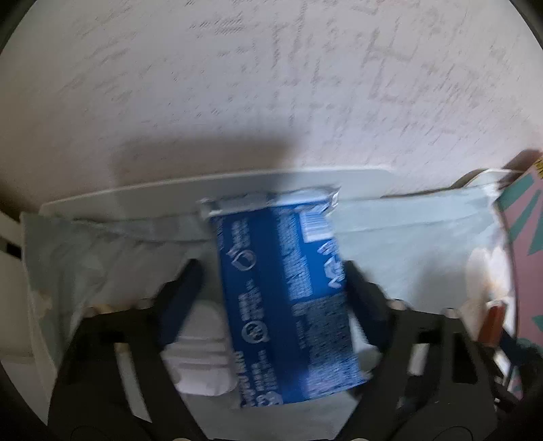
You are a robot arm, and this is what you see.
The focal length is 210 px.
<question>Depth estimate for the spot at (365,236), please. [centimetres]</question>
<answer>It's roughly 15 cm from the lens.</answer>
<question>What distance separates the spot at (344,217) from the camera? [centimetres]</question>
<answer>The spot at (344,217) sits about 15 cm away.</answer>
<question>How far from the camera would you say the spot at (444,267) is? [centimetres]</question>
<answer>Looks like 14 cm.</answer>
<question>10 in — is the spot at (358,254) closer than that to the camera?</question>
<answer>Yes</answer>
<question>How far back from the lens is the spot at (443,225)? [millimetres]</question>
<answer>It's about 152 mm away.</answer>
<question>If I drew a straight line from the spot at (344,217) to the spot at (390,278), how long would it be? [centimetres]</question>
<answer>Roughly 6 cm.</answer>
